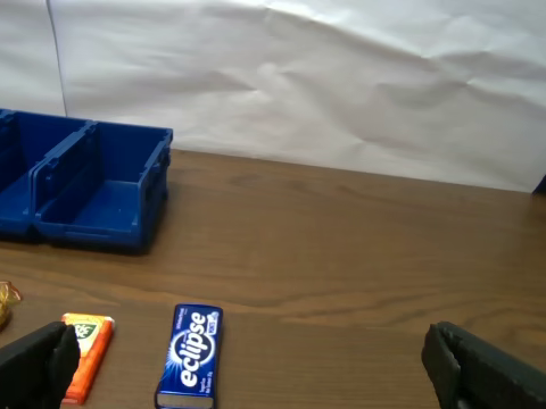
distance from fingertips to the blue candy pack at column 187, row 385 in cm? Round it.
16
